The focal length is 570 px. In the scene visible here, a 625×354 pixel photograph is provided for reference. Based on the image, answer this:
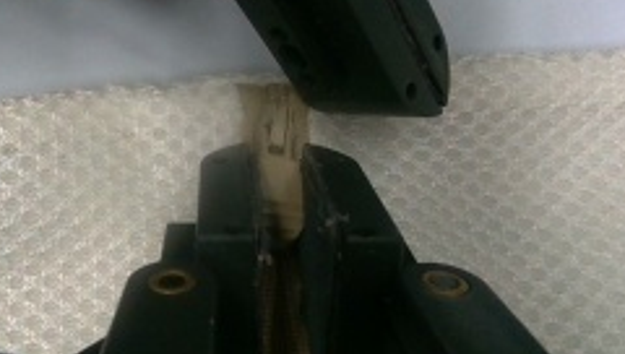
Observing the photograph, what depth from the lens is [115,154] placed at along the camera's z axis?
0.112m

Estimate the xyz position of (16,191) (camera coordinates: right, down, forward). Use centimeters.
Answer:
(-5.9, 0.3, 10.6)

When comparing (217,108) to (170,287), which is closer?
(170,287)

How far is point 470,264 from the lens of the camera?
0.122 m

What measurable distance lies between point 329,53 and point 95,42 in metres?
0.057

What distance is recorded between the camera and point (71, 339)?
10.5 cm

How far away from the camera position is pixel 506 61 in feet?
0.440

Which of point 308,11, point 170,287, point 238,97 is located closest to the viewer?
point 170,287

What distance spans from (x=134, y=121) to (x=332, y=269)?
0.061 metres

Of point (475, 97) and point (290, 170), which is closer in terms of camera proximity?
point (290, 170)

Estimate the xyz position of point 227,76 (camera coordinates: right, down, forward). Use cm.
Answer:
(-1.9, -2.2, 12.3)

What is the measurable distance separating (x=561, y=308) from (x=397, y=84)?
5.9 centimetres

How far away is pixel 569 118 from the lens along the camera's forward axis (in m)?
0.132

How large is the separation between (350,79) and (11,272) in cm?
7.5

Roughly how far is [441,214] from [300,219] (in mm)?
41

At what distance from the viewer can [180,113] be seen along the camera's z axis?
117 millimetres

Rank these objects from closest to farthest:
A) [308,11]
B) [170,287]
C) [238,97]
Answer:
[170,287], [308,11], [238,97]

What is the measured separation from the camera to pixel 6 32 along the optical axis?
0.119 metres

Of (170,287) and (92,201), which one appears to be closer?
(170,287)

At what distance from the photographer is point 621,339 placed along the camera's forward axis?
0.399 feet

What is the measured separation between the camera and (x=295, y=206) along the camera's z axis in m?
0.095

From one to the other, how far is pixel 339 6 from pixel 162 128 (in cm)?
4.7

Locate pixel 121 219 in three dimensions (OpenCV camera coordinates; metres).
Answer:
(-0.039, 0.009, 0.110)
